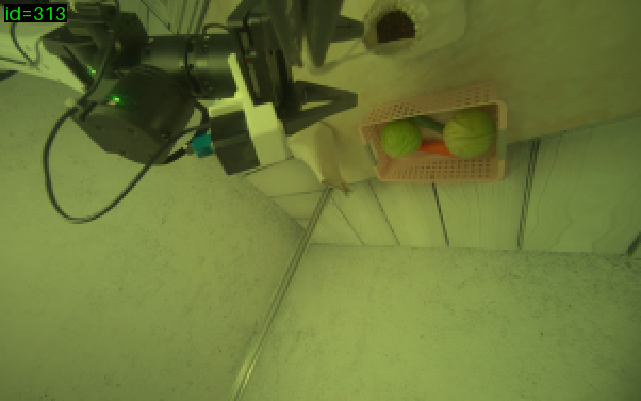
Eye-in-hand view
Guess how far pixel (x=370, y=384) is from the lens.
47.1 cm
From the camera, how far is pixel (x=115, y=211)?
58.0 cm
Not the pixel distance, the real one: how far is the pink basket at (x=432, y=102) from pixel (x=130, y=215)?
79.6 cm
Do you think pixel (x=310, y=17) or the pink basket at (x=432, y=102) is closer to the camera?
pixel (x=310, y=17)
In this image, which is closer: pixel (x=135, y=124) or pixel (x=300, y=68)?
pixel (x=135, y=124)
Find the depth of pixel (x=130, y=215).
59.9 cm
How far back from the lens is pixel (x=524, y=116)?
46.2 cm
